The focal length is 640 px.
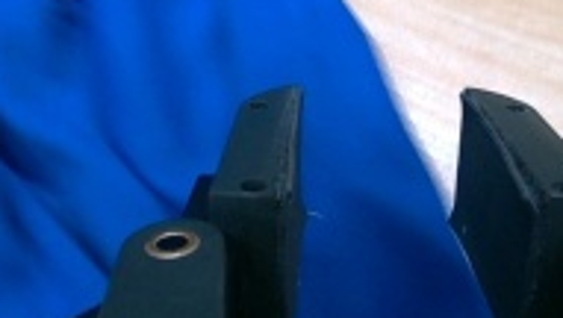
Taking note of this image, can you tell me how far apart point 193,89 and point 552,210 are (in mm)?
85

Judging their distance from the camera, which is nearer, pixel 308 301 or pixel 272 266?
pixel 272 266

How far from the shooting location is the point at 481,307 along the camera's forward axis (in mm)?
103

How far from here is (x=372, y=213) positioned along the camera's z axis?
115mm

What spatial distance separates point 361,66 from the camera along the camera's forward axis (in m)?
0.143

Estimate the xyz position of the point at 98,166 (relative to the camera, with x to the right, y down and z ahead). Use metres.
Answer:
(-0.034, 0.001, 0.122)

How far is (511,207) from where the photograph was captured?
3.06 inches

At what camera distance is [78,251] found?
108mm

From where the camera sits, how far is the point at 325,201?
11.8 centimetres

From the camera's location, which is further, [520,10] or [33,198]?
[520,10]

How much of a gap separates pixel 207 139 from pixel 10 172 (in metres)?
0.036

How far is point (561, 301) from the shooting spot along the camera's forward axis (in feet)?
0.242

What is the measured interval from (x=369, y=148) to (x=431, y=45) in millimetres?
41

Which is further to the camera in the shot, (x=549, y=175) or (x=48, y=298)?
(x=48, y=298)

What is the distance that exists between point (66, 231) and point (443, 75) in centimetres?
8.8

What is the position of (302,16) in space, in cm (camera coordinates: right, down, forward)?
(0.5, -3.4, 15.2)

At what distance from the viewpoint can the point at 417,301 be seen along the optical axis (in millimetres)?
104
